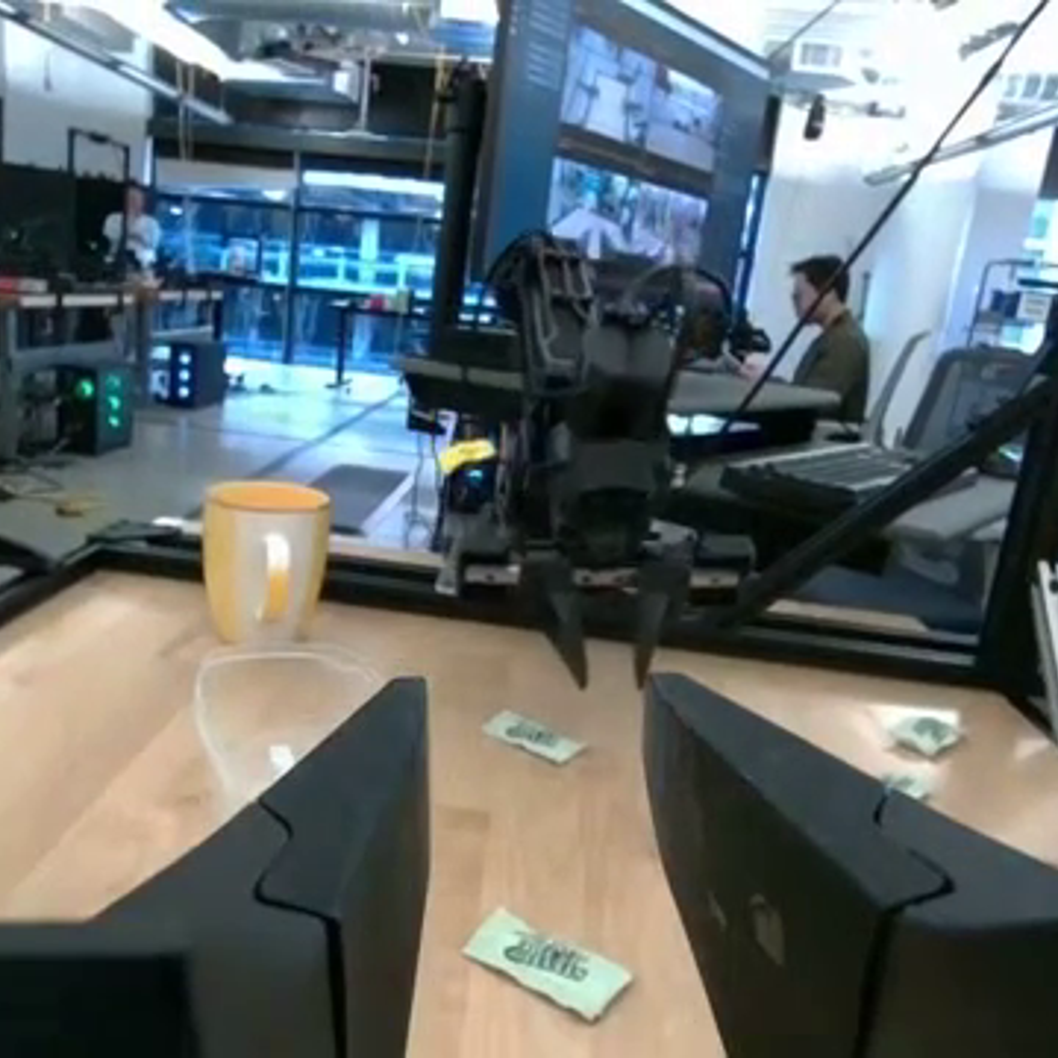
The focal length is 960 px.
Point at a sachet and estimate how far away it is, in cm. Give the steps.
Location: (545, 956)
Edge pixels: (477, 930), (614, 998)
Size in pixels = sqrt((614 - 477)^2 + (998 - 930)^2) = 153 px
Real size ≈ 5.9 cm
Depth = focal length * real size / size in pixels = 960 * 5.9 / 153 = 37.0 cm
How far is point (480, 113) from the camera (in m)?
1.15
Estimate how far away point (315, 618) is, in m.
0.72
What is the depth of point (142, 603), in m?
0.71
